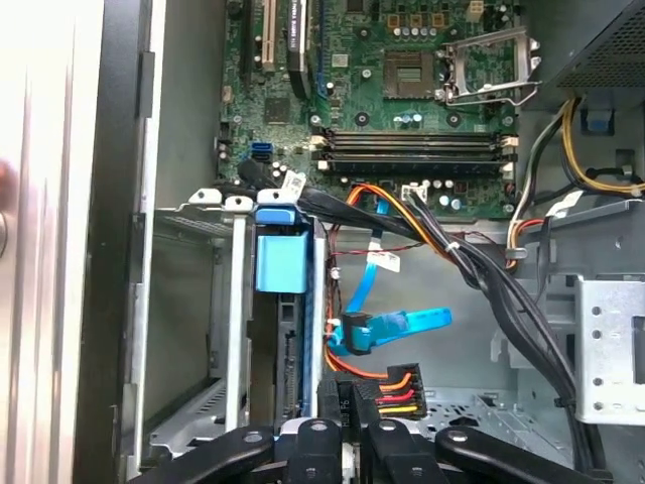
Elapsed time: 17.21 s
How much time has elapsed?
The elapsed time is 17.21 s.
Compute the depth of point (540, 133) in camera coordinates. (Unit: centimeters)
33.2
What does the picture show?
It shows the inside of an open desktop computer case, with a circuit board, cables and metal bays, and a dark gripper at the bottom edge.
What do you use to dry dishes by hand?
A tea towel
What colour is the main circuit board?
Green
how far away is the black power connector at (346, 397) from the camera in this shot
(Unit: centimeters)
15.5
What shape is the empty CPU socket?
The empty CPU socket is roughly square.
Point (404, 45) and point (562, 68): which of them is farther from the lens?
point (404, 45)
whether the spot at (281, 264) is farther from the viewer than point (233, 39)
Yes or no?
no
